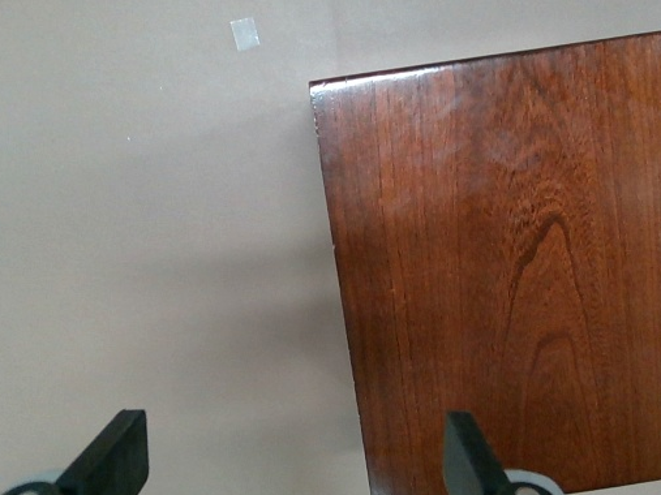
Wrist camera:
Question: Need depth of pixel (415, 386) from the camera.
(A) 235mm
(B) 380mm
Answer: (B)

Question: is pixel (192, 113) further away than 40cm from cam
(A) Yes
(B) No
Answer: (A)

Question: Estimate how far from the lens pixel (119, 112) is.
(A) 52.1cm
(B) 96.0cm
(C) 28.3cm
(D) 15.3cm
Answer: (A)

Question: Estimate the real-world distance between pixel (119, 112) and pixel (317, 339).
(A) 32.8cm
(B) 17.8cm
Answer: (A)

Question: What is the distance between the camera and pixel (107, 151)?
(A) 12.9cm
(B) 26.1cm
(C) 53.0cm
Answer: (C)

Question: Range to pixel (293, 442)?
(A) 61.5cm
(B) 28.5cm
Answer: (A)

